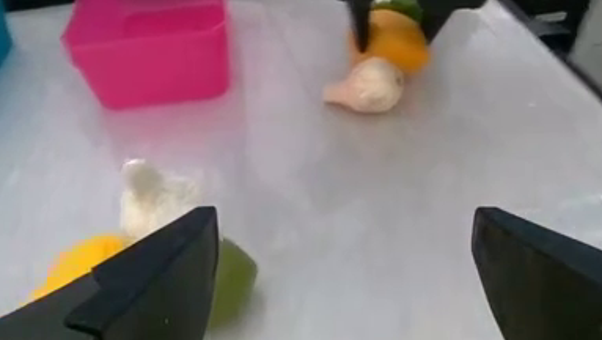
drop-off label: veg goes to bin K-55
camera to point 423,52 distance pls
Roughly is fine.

406 millimetres

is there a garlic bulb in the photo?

yes, there is

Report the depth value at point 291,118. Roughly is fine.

400 millimetres

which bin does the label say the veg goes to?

it goes to bin K-55.

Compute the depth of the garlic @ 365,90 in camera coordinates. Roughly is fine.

375 millimetres

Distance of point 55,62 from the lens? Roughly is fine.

475 millimetres

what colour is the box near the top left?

it's bright pink.

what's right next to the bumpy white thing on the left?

there's a rounded yellow thing right next to it.

